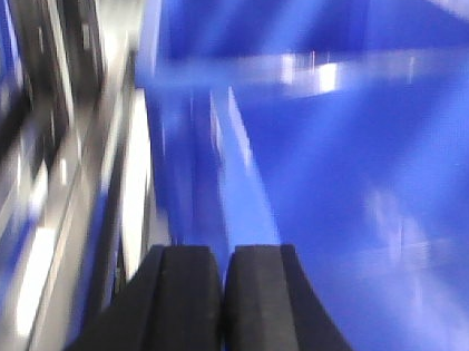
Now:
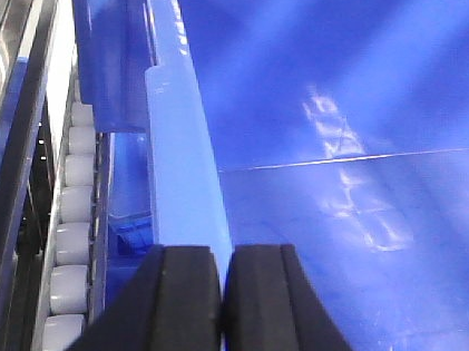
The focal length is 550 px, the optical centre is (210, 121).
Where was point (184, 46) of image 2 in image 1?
[247, 157]
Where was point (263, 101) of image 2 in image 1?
[324, 204]
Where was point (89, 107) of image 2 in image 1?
[165, 221]
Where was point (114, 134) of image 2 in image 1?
hidden
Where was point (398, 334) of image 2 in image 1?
out of view
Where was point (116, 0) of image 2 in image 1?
[185, 123]
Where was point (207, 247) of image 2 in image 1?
on the gripper
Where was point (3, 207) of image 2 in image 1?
hidden
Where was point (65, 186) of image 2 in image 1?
hidden
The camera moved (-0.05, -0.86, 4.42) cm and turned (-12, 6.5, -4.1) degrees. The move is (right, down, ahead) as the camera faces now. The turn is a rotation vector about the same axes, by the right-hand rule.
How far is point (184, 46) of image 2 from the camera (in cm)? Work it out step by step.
Same point in image 1: (247, 157)
Lens distortion: small
Corrected for the turn = (247, 157) rotated by (12, -6.5, 4.1) degrees = (186, 42)
Disparity in y = 42 − 46 = -4 px, too small to triangulate
Depth ≈ 26.5 cm
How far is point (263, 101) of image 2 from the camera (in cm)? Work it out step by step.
Same point in image 1: (324, 204)
Lens distortion: small
Corrected for the turn = (324, 204) rotated by (12, -6.5, 4.1) degrees = (257, 93)
Disparity in y = 93 − 101 = -8 px, too small to triangulate
Depth ≈ 40.5 cm
